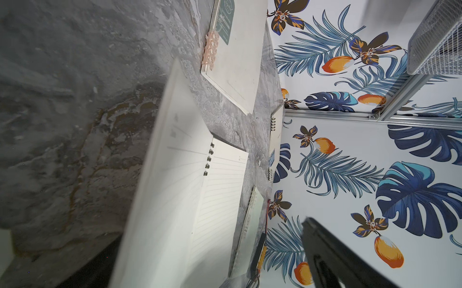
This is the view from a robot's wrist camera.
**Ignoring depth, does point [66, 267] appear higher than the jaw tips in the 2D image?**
no

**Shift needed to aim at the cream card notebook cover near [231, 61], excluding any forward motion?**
0.007 m right, 0.071 m up

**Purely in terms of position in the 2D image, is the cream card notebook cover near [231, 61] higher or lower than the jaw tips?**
higher

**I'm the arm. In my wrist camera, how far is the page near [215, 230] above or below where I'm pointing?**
0.182 m down

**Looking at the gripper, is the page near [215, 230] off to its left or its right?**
left

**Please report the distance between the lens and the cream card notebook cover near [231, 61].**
0.264 m

